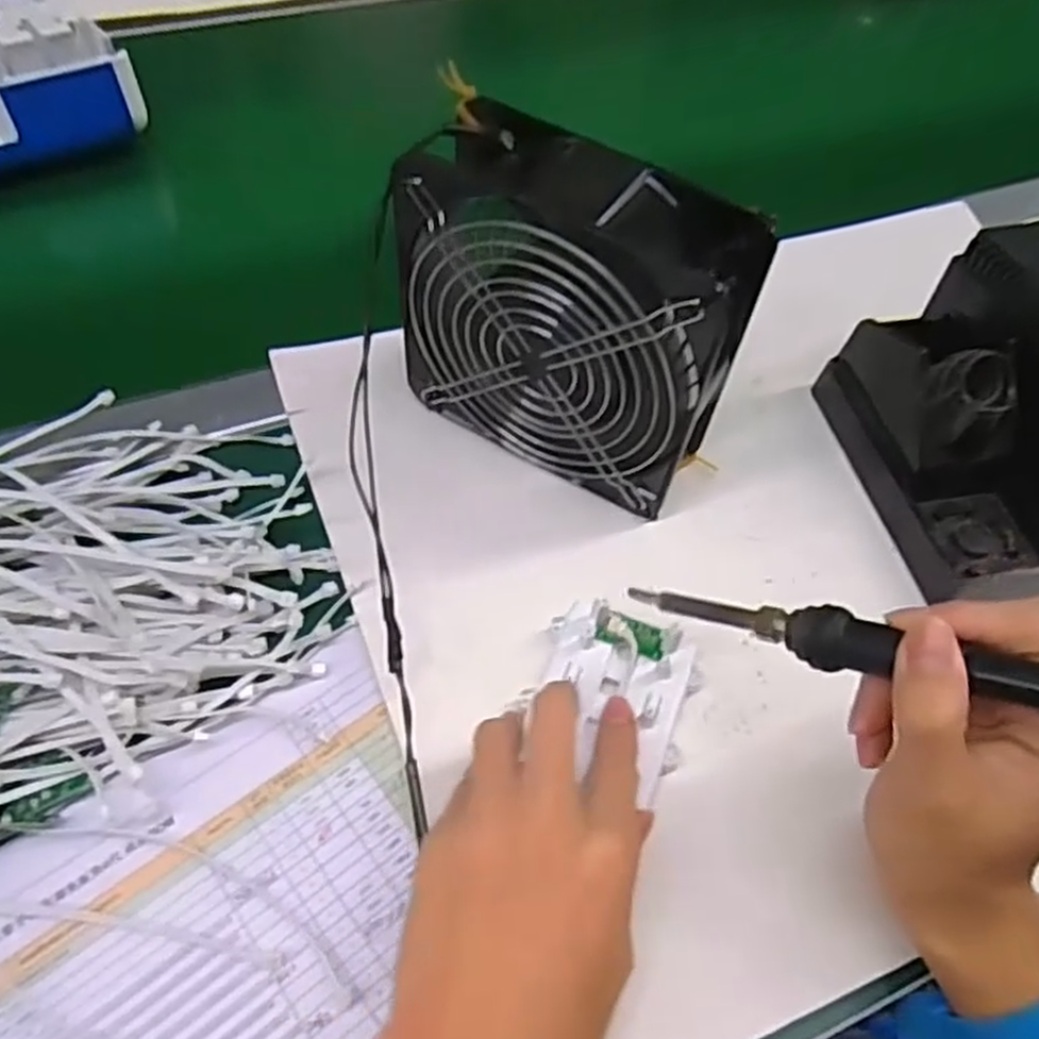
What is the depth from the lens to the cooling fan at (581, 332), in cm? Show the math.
Opposite edges: (388, 191), (738, 348)
Actual size across the line of sight ≈ 17.6 cm
Size in the image = √((738 - 388)² + (348 - 191)²) = 384 px
Focal length ≈ 830 px
Depth = focal length · actual size / size in the image = 830 · 17.6 / 384 = 38.0 cm
